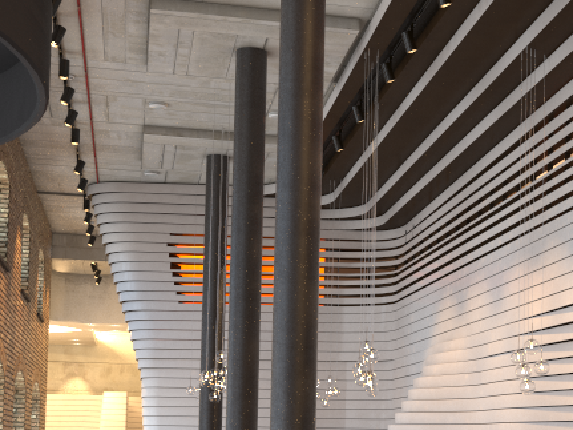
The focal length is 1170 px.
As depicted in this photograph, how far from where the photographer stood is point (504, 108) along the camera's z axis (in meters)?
14.5

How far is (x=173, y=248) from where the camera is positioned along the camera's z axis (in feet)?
73.8

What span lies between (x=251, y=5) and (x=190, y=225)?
9.43 meters

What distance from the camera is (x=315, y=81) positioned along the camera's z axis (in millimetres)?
9899

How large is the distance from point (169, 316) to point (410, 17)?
1044 cm

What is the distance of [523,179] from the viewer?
14818mm

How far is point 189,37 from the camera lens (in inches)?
563

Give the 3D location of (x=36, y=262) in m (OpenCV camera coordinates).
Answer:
(-4.92, 0.99, 24.01)

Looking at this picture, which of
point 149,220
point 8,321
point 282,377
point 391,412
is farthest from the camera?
point 149,220

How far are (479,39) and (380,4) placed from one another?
1.14 m

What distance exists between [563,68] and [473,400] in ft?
17.0

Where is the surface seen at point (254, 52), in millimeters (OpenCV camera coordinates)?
(-357, -1907, 14480)

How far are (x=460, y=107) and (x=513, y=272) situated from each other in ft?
7.48

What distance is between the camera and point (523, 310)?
14199 mm

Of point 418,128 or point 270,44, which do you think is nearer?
point 270,44

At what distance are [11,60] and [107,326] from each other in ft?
103

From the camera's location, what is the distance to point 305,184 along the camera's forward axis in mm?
9691

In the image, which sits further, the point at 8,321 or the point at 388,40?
the point at 8,321

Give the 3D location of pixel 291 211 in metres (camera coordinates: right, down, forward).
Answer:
(0.05, -0.03, 9.65)

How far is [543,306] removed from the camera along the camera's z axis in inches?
531

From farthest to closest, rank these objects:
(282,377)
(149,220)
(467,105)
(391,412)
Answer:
(149,220), (391,412), (467,105), (282,377)

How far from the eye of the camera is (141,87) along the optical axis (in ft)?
55.0

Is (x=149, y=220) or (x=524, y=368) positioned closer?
(x=524, y=368)
